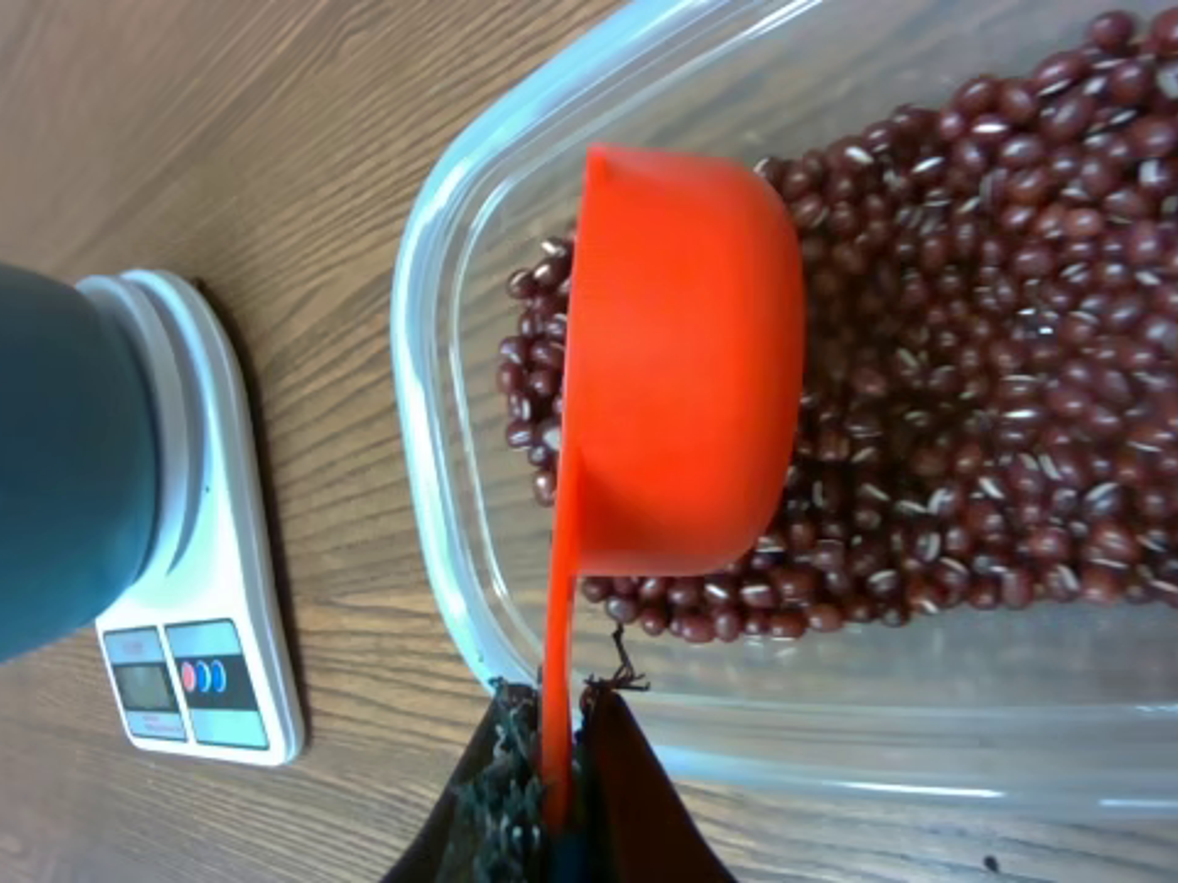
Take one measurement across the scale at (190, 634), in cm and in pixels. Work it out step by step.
Actual size ≈ 21.1 cm
Opposite edges: (129, 273), (214, 757)
Size in pixels = √((214 − 129)² + (757 − 273)²) = 491 px
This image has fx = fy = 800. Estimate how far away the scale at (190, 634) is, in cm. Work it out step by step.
Distance = focal length × actual size / size in pixels = 800 × 21.1 / 491 = 34.4 cm
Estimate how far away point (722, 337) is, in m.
0.098
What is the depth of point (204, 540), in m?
0.321
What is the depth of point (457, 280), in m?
0.156
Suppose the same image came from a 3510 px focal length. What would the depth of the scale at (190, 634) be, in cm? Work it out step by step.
Distance = focal length × actual size / size in pixels = 3510 × 21.1 / 491 = 150.8 cm
